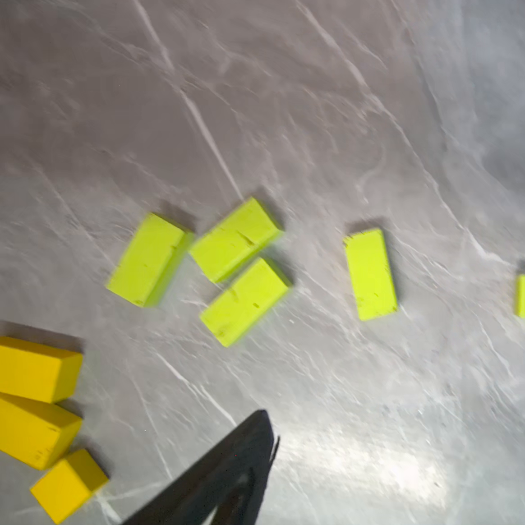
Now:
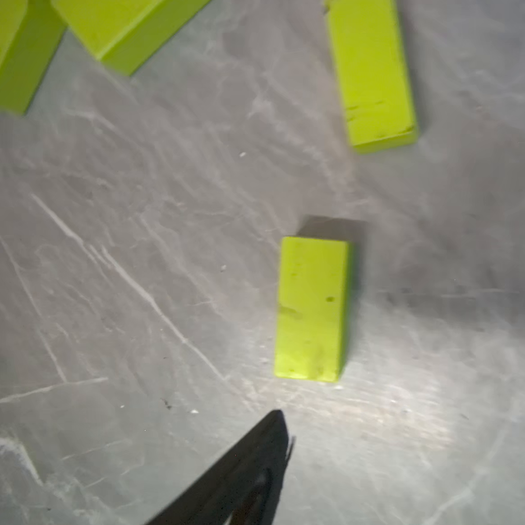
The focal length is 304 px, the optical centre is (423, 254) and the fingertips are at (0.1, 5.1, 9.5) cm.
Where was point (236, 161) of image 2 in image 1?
[287, 325]
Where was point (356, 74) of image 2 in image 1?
[362, 277]
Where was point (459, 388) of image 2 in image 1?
[432, 465]
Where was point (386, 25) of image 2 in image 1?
[379, 251]
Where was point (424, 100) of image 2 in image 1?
[402, 283]
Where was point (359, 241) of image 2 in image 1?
[365, 372]
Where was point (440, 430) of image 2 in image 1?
[421, 496]
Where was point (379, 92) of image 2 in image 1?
[375, 288]
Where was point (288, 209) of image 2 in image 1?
[320, 354]
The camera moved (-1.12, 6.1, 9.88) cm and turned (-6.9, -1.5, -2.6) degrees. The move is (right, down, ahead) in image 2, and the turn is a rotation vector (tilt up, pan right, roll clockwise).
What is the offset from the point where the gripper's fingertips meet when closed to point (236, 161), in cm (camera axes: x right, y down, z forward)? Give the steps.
In image 1: (287, 325)
Lens distortion: small, but non-square pixels can throw off triangulation
Estimated depth ≈ 14.8 cm
Right of the camera ≈ -9.1 cm
Down from the camera ≈ -4.2 cm
Offset = (right, down, depth) − fingertips = (-9.1, -4.2, 14.8) − (0.1, 5.1, 9.5) = (-9.2, -9.3, 5.3) cm
Is that point where the fingertips would close? no
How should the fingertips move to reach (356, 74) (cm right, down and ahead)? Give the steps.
In image 1: (362, 277)
Lens distortion: small, but non-square pixels can throw off triangulation
Estimated depth ≈ 13.2 cm
Right of the camera ≈ -2.9 cm
Down from the camera ≈ -7.3 cm
Offset = (right, down, depth) − fingertips = (-2.9, -7.3, 13.2) − (0.1, 5.1, 9.5) = (-3.0, -12.4, 3.7) cm
Is that point where the fingertips would close? no
